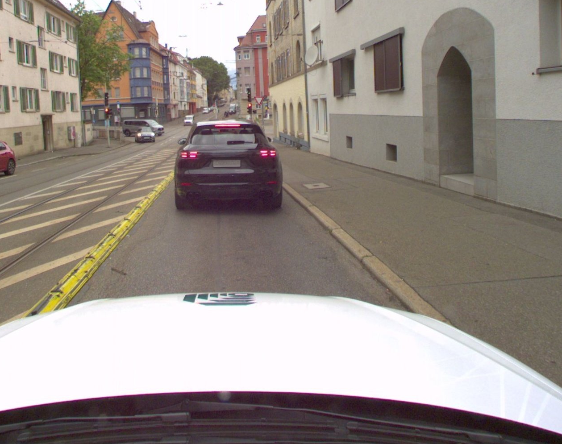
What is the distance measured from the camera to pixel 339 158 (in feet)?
51.5

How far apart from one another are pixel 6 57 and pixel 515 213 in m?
25.8

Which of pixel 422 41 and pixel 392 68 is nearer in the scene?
pixel 422 41

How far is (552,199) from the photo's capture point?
6246mm

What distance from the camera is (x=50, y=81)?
28.0 metres

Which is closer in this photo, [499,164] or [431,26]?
[499,164]

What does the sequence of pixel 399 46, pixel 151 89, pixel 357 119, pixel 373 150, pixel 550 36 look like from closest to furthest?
pixel 550 36 → pixel 399 46 → pixel 373 150 → pixel 357 119 → pixel 151 89

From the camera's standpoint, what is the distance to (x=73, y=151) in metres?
28.7

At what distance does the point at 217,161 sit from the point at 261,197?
3.21 feet

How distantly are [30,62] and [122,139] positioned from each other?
58.4 feet

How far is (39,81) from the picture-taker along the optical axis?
2630cm

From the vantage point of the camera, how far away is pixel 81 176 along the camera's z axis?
1379 cm

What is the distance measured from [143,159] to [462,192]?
1616 centimetres

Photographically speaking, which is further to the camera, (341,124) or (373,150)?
(341,124)

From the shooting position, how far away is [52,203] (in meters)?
8.81

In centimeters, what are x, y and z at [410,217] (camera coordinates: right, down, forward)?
(178, -11, 669)

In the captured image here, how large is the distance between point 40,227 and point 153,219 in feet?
5.93

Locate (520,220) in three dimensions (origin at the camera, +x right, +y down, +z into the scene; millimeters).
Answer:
(2994, -89, 6229)

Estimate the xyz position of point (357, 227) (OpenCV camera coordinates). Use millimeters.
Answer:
(986, 39, 6287)

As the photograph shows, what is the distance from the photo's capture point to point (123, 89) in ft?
227

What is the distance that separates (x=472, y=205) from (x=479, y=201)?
0.23m

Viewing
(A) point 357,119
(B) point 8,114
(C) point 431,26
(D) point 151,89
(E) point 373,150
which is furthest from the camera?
(D) point 151,89

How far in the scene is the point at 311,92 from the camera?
19.5 m
